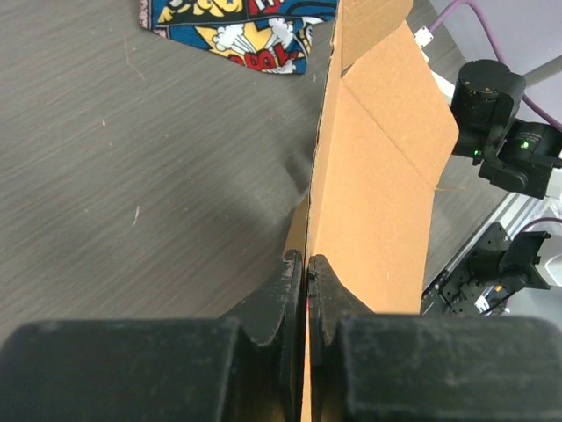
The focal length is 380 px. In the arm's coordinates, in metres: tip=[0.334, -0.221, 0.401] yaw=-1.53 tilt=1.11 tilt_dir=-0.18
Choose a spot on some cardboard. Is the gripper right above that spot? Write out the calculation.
Cardboard: pixel (387, 125)
Going straight down, the gripper lands at: (188, 277)
Offset right in the picture ≈ 0.088 m
Offset up in the picture ≈ 0.096 m
Picture right, in the arm's axes = (cos(yaw), sin(yaw)) = (cos(-1.53), sin(-1.53)) = (0.041, -0.999)
Picture up, in the arm's axes = (-sin(yaw), cos(yaw)) = (0.999, 0.041)
Move = offset right × picture right + offset up × picture up = 0.088 × (0.041, -0.999) + 0.096 × (0.999, 0.041) = (0.100, -0.084) m
Target = tip + move = (0.334, -0.221) + (0.100, -0.084) = (0.434, -0.305) m
Length of the move = √(0.100² + (-0.084)²) = 0.131 m
Lined up (within 0.02 m)? 0.131 ≥ 0.02, so no
